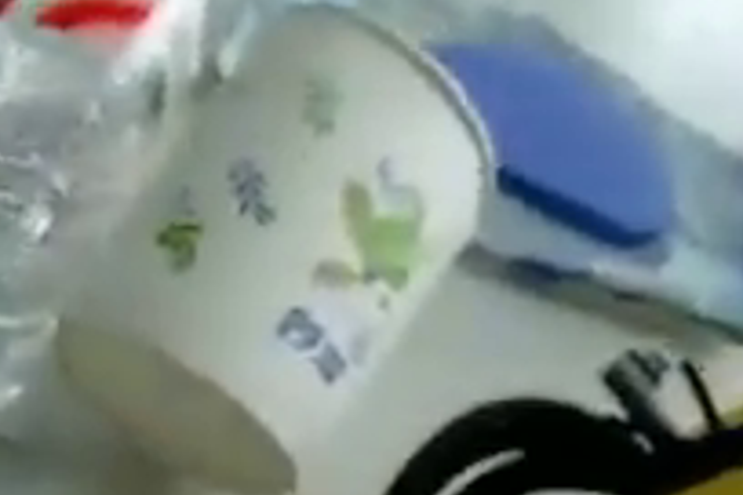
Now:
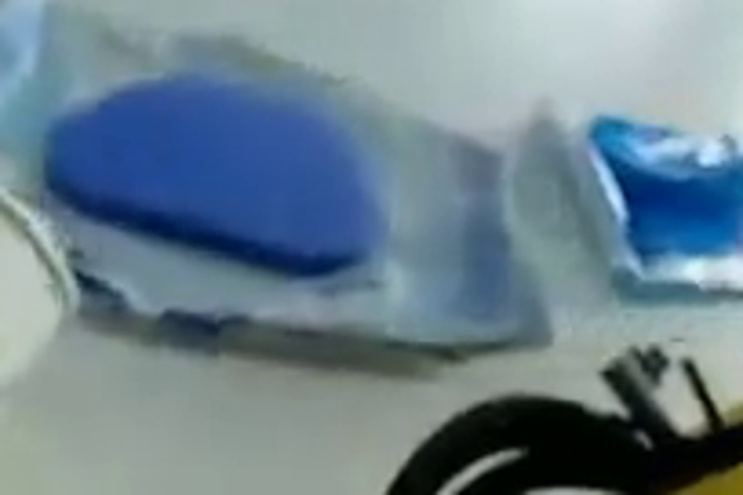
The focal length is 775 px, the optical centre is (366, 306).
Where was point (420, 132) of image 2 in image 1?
[694, 137]
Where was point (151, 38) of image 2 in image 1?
[459, 0]
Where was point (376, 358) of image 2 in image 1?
[676, 330]
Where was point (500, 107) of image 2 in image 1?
[738, 130]
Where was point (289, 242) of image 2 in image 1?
[610, 212]
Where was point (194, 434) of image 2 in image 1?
[538, 372]
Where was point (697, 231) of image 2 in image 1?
out of view
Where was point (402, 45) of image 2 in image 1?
[656, 54]
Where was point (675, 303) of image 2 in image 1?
out of view
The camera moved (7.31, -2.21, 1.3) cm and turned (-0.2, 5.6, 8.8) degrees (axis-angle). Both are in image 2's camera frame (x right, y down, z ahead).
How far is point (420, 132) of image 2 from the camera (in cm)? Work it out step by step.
In image 1: (694, 137)
Lens distortion: too large to triangulate
Estimated depth ≈ 28.9 cm
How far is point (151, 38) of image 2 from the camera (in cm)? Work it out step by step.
In image 1: (459, 0)
Lens distortion: too large to triangulate
Estimated depth ≈ 27.7 cm
